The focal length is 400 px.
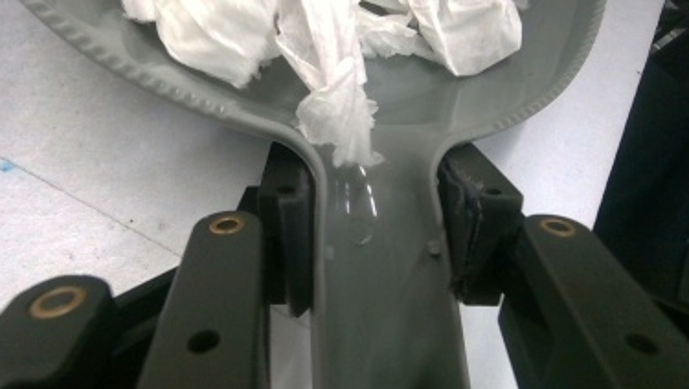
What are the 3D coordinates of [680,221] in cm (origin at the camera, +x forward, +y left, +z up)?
(25.8, -21.9, -1.7)

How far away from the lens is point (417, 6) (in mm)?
112

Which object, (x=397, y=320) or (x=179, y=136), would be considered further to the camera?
(x=179, y=136)

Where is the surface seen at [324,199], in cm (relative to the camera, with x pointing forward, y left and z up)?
(8.5, 0.4, -0.1)

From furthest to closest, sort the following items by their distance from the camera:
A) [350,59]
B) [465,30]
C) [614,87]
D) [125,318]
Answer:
[614,87]
[465,30]
[350,59]
[125,318]

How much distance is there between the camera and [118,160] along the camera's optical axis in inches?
3.86

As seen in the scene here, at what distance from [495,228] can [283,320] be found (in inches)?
2.28

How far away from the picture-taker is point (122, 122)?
0.100 m

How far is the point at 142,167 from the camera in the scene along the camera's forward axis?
99 mm

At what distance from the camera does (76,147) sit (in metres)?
0.096

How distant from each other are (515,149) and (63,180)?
5.22 inches

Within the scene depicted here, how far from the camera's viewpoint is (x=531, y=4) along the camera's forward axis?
12.6 centimetres

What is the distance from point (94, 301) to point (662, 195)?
13.33 inches

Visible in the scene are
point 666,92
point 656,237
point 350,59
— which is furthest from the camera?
point 666,92

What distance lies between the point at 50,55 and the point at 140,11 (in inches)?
1.15

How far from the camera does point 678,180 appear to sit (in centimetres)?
27.7

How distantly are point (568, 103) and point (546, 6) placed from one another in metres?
0.041

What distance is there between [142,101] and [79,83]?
0.015 m

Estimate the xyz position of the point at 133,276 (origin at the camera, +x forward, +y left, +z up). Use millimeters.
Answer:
(94, 50, -19)

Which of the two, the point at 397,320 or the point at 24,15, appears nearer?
the point at 397,320

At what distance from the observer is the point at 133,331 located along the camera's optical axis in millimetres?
62

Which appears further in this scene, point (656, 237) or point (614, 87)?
point (656, 237)

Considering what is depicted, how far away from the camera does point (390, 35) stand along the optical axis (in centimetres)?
11.5
